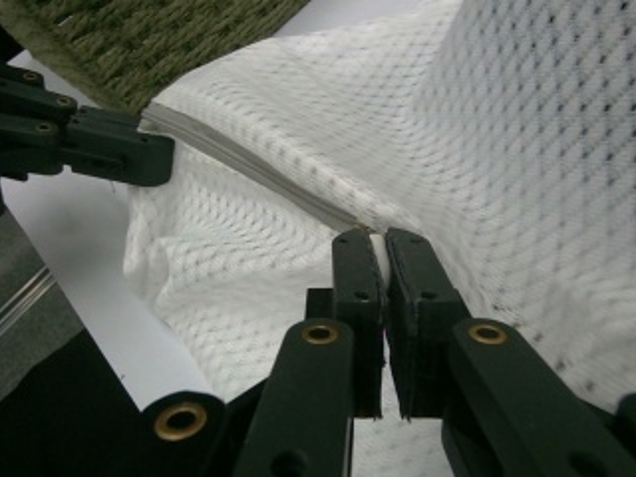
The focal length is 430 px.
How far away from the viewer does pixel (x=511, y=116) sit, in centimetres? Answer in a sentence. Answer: The estimated depth of pixel (x=511, y=116) from the camera is 15.2 cm.
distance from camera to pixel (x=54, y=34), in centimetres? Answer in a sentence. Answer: Pixel (x=54, y=34) is at a depth of 22.4 cm.
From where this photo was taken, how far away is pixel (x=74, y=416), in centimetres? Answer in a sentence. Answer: Relative to the camera, pixel (x=74, y=416) sits at a depth of 26.0 cm.
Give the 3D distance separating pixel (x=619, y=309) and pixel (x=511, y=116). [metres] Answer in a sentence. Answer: The Euclidean distance from pixel (x=619, y=309) to pixel (x=511, y=116) measures 0.074 m.
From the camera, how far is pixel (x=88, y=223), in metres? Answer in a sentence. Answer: Along the camera's viewing axis, pixel (x=88, y=223) is 0.261 m out.
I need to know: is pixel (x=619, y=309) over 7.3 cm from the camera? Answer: yes
